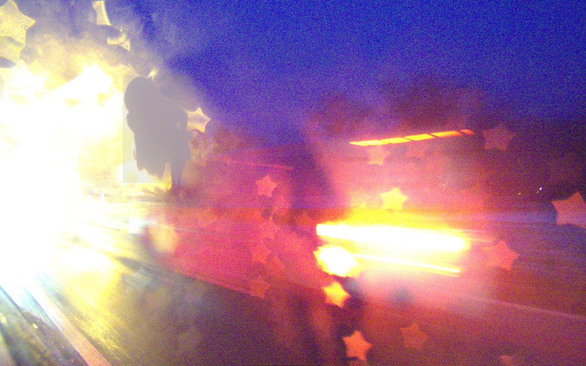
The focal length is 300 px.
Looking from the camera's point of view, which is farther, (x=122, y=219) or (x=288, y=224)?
(x=122, y=219)

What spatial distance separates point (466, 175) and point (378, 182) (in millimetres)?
617

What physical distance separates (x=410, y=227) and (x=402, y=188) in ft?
0.92

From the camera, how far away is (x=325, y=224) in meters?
2.70

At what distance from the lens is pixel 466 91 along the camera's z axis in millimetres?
1891

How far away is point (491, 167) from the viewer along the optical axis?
6.26 ft

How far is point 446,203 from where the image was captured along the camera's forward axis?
6.81 feet

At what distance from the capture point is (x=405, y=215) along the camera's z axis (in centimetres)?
226

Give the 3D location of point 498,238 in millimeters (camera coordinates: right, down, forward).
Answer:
(1289, 338, 1868)

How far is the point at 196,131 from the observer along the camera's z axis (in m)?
75.0

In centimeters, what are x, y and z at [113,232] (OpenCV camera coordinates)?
(-769, 217, 1338)

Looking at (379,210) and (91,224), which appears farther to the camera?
(91,224)

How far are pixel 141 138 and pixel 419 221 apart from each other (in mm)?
73443

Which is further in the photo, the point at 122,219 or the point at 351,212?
the point at 122,219

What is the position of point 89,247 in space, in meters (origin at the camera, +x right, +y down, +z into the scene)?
(-6.42, 2.05, 9.84)

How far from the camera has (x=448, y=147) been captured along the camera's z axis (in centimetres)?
217

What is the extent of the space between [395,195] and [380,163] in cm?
28

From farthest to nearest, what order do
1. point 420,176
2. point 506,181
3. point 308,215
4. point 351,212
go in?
point 308,215 → point 351,212 → point 420,176 → point 506,181

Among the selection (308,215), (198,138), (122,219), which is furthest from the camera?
(198,138)

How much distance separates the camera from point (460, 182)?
2.06 m

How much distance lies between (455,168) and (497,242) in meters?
0.53

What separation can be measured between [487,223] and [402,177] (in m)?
0.65

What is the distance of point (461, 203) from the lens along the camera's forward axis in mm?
2034
